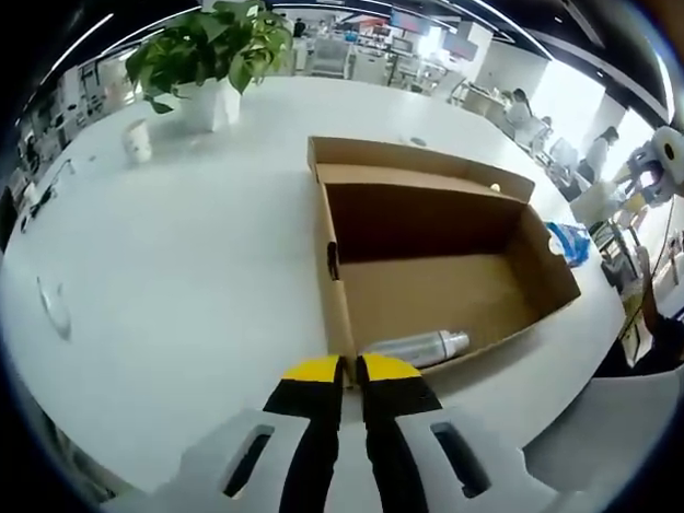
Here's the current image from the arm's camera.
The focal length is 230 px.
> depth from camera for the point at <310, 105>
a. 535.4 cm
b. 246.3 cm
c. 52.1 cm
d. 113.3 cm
c.
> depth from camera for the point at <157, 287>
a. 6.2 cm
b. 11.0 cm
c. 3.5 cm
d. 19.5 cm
d.
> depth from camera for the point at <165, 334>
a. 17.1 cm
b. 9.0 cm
a.
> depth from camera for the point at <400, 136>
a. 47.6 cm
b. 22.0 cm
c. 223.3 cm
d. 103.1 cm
a.
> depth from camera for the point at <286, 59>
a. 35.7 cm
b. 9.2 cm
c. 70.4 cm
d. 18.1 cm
a.
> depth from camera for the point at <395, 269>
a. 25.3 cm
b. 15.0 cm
a.
